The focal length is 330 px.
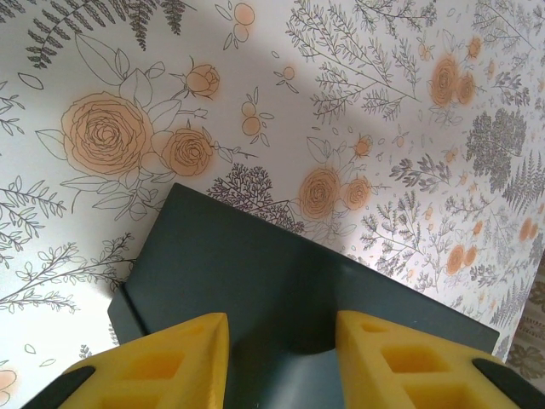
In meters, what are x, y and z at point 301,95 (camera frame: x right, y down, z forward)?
(0.017, -0.073, 0.219)

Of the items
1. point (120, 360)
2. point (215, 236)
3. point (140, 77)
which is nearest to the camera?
point (120, 360)

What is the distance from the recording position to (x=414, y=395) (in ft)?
0.19

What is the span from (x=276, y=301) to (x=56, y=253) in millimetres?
128

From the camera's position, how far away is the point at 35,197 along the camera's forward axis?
5.88 inches

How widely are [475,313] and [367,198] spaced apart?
0.35m

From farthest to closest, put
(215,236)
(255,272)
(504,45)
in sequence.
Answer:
(504,45), (215,236), (255,272)

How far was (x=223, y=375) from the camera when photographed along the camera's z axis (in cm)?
8.7

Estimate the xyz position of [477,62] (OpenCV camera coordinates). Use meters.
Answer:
(0.204, -0.144, 0.331)

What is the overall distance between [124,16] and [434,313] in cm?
18.7

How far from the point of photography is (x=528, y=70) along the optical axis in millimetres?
400

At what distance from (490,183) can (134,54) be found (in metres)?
0.43

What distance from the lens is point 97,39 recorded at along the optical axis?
14.8 centimetres

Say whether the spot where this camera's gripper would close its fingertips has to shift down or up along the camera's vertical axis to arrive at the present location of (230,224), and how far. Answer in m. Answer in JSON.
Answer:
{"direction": "up", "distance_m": 0.027}

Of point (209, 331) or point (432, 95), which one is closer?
point (209, 331)

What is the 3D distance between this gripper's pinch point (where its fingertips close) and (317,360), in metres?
0.01

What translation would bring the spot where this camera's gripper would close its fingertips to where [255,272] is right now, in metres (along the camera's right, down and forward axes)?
(-0.008, -0.014, 0.005)

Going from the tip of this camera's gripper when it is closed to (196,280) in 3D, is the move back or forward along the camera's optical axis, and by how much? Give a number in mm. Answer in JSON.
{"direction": "forward", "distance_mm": 29}

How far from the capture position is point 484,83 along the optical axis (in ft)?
1.14

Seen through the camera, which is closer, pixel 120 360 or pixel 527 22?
pixel 120 360

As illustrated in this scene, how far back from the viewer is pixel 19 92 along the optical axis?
5.42 inches

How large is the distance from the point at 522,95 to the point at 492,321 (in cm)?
36.3

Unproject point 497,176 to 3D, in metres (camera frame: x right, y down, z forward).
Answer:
(0.287, -0.036, 0.424)

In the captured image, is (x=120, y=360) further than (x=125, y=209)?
No

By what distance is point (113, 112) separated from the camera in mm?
159

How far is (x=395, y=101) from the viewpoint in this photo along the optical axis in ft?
0.90

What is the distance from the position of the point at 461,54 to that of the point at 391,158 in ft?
0.42
